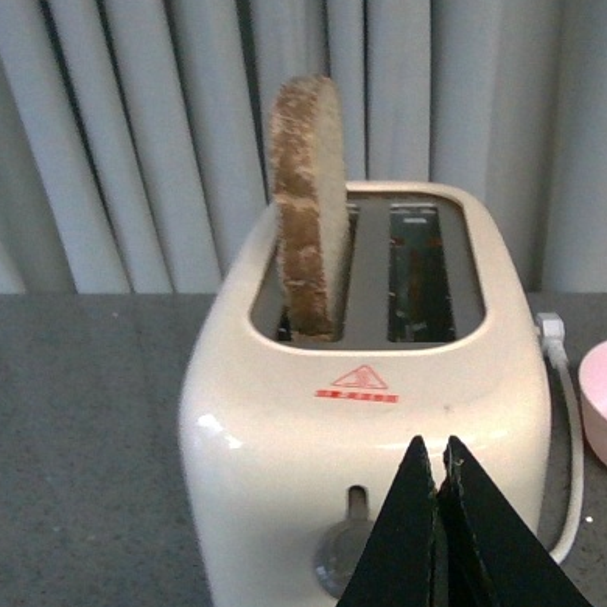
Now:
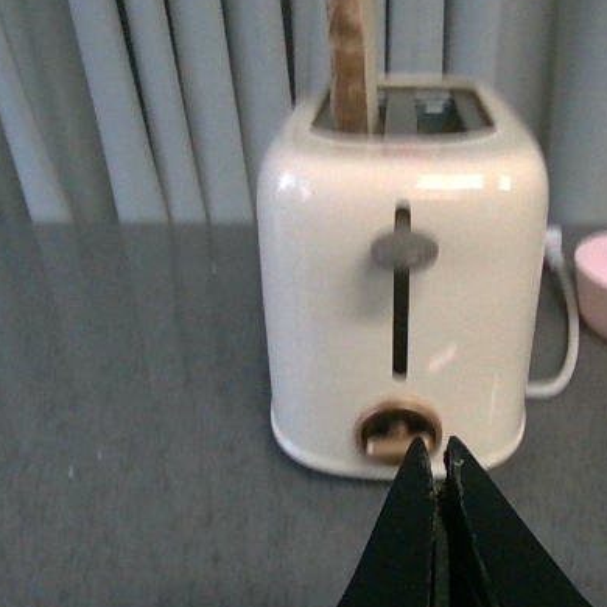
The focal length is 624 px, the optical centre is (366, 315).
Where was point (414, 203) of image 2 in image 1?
[373, 476]
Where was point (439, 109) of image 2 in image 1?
[421, 219]
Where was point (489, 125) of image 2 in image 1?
[477, 294]
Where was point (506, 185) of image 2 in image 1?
[500, 433]
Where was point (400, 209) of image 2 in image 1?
[354, 486]
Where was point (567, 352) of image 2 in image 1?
[570, 500]
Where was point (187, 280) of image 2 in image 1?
[144, 383]
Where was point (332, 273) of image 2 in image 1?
[272, 539]
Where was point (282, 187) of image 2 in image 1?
[205, 433]
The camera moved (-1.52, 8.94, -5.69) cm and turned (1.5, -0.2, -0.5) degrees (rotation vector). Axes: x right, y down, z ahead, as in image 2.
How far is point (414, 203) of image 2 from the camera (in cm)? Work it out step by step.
In image 1: (373, 476)
Lens distortion: small
Without the rotation = (373, 476) rotated by (-1.5, 0.2, 0.5) degrees = (374, 494)
Disparity in y = 494 - 203 = 291 px
Pixels from centre = 494 - 315 = 179 px
Depth = (focal length * move down - pixels from centre * move ahead) / disparity = (624 * 8.94 - 179 * (-5.69)) / 291 = (5578.56 - (-1018.51)) / 291 = 6597.07 / 291 = 22.7 cm
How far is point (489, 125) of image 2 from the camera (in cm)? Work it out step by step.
In image 1: (477, 294)
Lens distortion: small
Without the rotation = (477, 294) rotated by (-1.5, 0.2, 0.5) degrees = (479, 311)
Disparity in y = 311 - 125 = 186 px
Pixels from centre = 311 - 315 = -4 px
Depth = (focal length * move down - pixels from centre * move ahead) / disparity = (624 * 8.94 - (-4) * (-5.69)) / 186 = (5578.56 - 22.76) / 186 = 5555.8 / 186 = 29.9 cm
